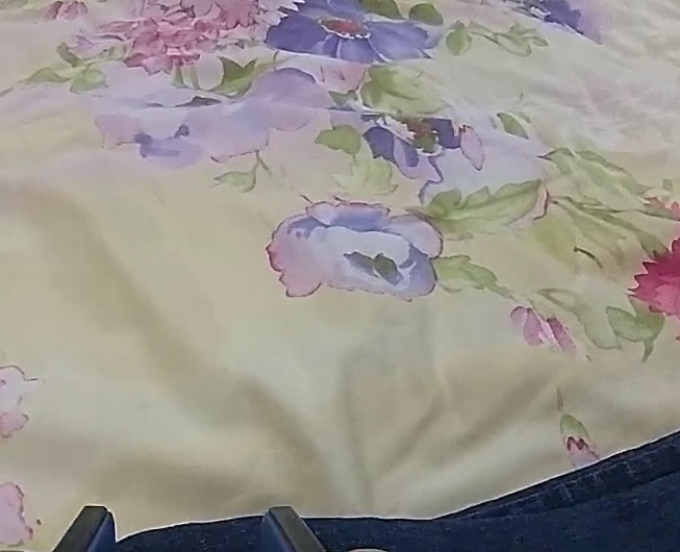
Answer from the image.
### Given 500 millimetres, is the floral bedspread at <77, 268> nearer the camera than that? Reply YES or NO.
YES.

